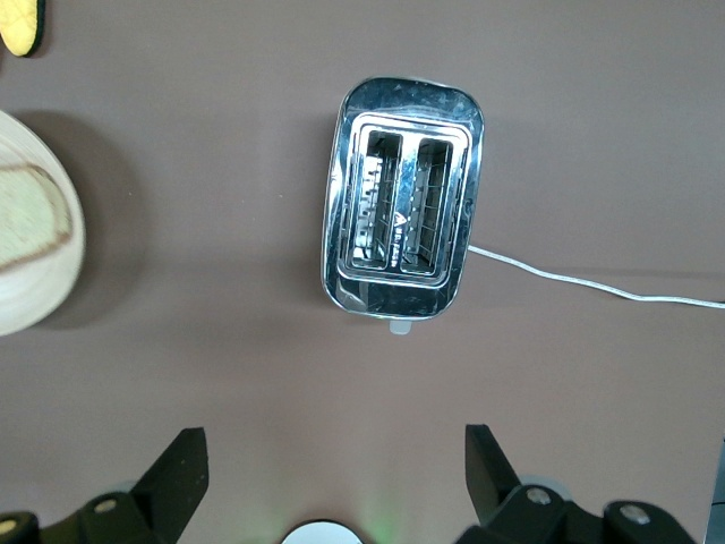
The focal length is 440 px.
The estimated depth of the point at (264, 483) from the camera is 71 cm.
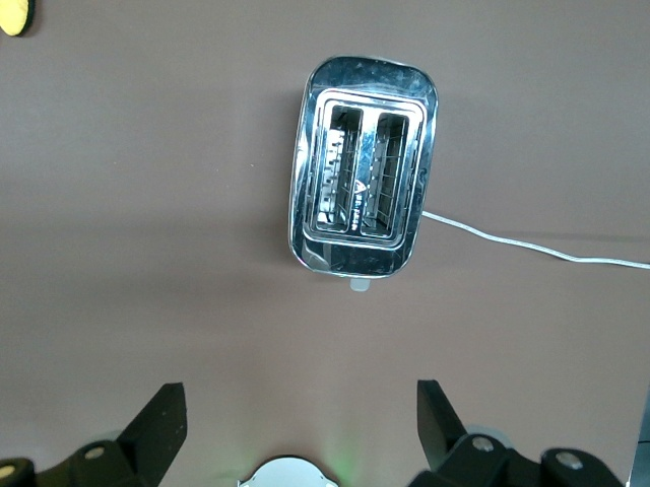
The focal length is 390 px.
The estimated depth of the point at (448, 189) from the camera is 64 cm.
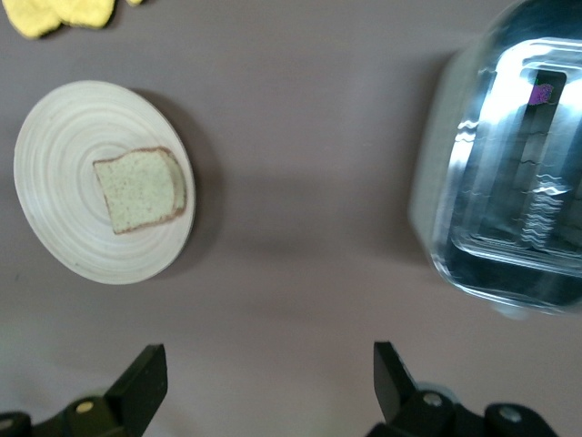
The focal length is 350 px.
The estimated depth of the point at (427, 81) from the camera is 44 cm.
